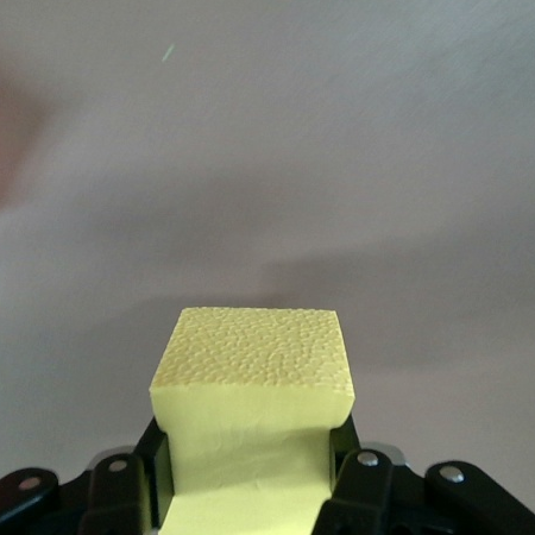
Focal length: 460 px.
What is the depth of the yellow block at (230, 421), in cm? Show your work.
Actual size: about 5.2 cm
Endpoints: (158, 421), (342, 421)
Apparent size = 342 - 158 = 184 px
Depth = focal length * actual size / apparent size = 460 * 5.2 / 184 = 13.0 cm
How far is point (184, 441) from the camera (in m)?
0.129
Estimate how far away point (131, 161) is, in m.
0.222
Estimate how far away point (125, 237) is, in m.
0.232
